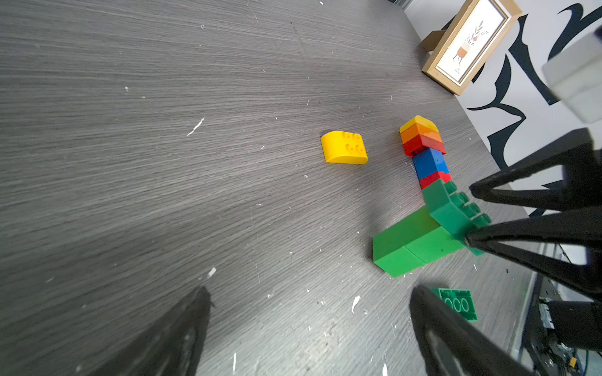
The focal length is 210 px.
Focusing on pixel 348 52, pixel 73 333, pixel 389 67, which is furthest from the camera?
pixel 389 67

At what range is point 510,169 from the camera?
0.173 metres

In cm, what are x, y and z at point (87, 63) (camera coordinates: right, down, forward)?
(-17.1, -8.5, 16.3)

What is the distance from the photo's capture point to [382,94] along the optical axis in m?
0.383

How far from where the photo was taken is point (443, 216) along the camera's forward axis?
0.169m

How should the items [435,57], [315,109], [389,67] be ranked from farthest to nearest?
[435,57]
[389,67]
[315,109]

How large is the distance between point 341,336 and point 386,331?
0.055 m

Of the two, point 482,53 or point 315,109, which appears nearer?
point 315,109

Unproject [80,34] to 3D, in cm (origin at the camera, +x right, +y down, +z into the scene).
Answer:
(-18.1, -11.0, 16.8)

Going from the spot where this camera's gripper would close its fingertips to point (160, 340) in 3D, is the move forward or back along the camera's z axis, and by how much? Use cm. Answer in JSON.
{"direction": "back", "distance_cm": 2.9}

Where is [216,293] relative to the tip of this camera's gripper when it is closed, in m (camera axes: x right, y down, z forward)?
(-0.063, 0.024, 0.053)

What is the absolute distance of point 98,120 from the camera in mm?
152

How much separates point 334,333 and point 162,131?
0.212 m

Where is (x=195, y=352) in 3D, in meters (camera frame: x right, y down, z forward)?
(-0.045, 0.065, 0.085)

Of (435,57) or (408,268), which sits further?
(435,57)

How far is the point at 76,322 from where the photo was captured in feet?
0.370

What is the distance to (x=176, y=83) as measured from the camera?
19.3cm

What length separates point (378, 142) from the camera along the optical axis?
1.047ft

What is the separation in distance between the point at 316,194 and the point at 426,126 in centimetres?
24.1

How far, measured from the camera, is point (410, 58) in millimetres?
534

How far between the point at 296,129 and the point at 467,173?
40.3cm

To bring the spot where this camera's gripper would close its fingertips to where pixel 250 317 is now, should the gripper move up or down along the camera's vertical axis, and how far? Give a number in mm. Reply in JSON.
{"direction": "down", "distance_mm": 43}

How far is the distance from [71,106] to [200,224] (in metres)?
0.117

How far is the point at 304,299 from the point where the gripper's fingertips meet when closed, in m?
0.093

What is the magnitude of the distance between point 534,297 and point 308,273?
45.1 cm

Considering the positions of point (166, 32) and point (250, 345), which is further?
point (166, 32)

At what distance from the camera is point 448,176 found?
1.016 feet
